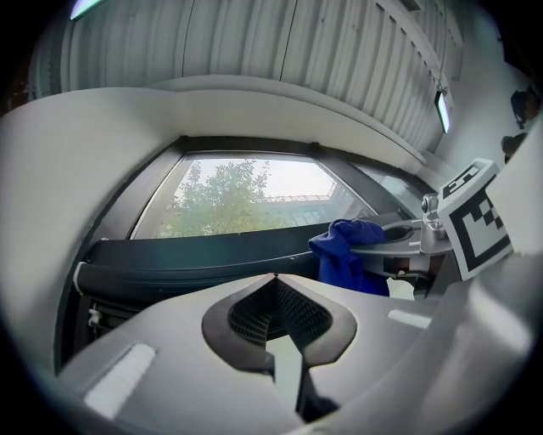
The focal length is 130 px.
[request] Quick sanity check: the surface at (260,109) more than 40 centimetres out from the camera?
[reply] Yes
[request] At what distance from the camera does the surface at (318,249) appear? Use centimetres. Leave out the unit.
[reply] 15
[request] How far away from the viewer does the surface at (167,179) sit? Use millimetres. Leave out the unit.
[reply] 452
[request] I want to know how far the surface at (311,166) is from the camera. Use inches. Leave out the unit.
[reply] 33
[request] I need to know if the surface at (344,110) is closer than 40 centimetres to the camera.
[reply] No
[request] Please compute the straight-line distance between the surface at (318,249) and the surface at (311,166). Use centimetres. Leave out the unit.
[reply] 82
